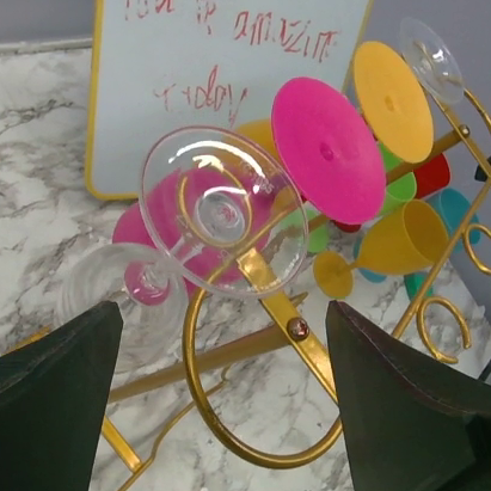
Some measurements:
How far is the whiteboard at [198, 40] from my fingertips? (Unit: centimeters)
Around 41.1cm, I'd say.
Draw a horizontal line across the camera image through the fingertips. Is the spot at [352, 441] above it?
No.
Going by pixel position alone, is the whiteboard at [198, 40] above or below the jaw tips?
In the photo, the whiteboard at [198, 40] is above the jaw tips.
